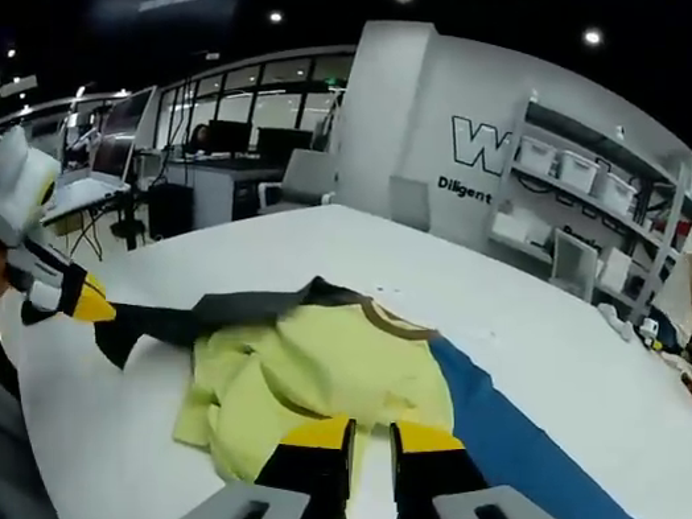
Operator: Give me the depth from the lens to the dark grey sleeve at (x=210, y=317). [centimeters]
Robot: Close to 33.1 centimeters.
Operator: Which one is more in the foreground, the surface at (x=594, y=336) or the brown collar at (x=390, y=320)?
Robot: The brown collar at (x=390, y=320) sits closer.
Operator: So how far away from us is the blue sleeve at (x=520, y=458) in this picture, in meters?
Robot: Looks like 0.194 meters.
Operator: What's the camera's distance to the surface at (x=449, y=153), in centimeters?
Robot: 232.8 centimeters from the camera.
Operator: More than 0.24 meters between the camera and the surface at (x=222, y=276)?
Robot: Yep
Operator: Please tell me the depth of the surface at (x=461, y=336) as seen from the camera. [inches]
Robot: The depth is 16.2 inches.
